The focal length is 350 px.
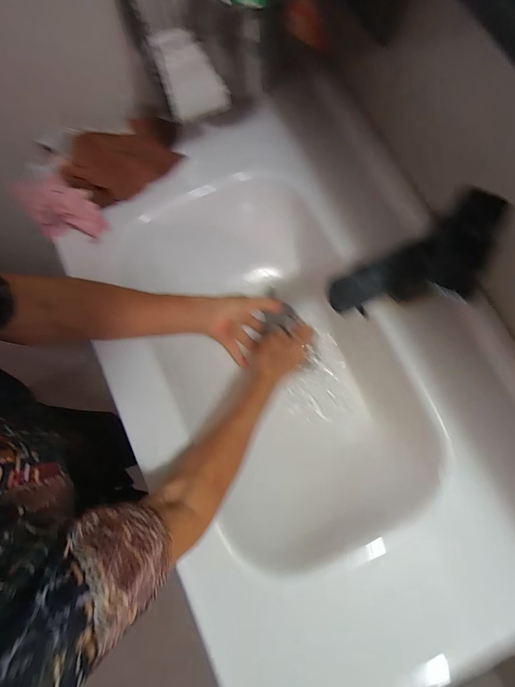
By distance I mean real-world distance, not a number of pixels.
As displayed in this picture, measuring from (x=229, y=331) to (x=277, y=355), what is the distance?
77 millimetres

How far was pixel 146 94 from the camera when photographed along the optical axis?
501 mm

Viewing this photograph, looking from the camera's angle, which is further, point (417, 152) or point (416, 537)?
point (417, 152)

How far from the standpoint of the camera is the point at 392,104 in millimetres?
493

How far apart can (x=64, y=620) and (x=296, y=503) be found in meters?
0.326

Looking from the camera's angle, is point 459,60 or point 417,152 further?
point 417,152

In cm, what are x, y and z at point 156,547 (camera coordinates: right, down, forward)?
(-7.8, 15.9, 26.8)

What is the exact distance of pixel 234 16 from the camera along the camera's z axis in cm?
32.6

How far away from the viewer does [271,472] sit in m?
0.501

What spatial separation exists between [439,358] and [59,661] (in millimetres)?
473

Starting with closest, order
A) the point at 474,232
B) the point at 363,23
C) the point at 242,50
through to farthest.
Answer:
the point at 474,232, the point at 242,50, the point at 363,23

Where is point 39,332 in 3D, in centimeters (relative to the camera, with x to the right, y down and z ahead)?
(-22.7, -1.1, 36.1)

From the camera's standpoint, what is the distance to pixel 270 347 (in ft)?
1.612

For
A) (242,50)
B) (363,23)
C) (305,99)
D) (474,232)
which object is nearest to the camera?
(474,232)

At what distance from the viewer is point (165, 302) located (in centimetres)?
43.6

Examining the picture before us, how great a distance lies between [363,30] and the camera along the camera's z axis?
0.405 meters

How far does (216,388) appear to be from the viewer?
0.510m

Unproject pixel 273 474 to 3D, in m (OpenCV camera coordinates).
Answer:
(0.023, 0.189, 0.499)

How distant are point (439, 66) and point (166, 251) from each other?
421 mm

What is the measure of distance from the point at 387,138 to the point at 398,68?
4.02 inches

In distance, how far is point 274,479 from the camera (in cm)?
49.4

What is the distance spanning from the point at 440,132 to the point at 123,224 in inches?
18.67

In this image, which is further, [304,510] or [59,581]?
[304,510]
